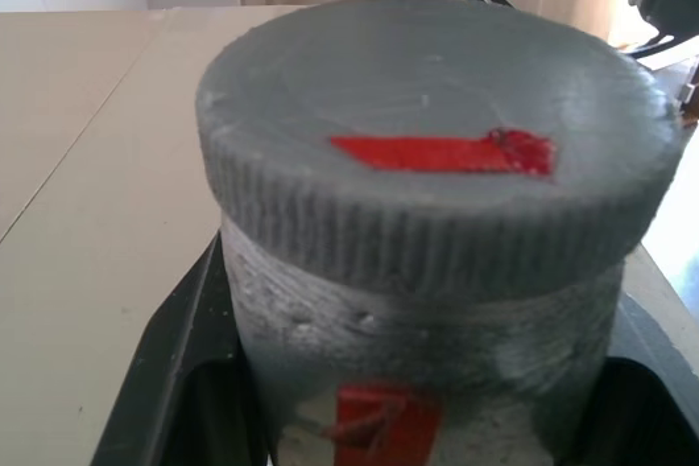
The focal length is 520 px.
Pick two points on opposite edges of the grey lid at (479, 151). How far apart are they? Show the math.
Actual span ≈ 5.2 cm
Endpoints: (198, 124), (675, 170)
Apparent span = sqrt((675 - 198)^2 + (170 - 124)^2) = 479 px
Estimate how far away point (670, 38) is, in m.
0.26
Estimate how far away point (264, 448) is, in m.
0.07
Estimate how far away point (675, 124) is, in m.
0.06
